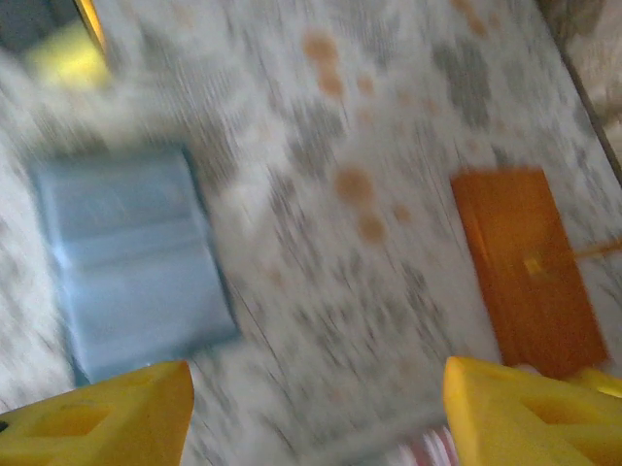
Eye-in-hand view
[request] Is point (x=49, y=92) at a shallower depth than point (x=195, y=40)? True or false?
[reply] True
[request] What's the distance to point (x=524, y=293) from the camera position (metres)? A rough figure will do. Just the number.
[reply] 0.36
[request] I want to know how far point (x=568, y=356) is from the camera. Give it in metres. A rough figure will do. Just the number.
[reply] 0.35
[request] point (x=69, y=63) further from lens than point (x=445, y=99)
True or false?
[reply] False
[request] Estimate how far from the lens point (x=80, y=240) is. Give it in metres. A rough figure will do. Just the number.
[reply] 0.24
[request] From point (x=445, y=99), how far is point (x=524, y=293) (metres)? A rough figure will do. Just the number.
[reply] 0.22
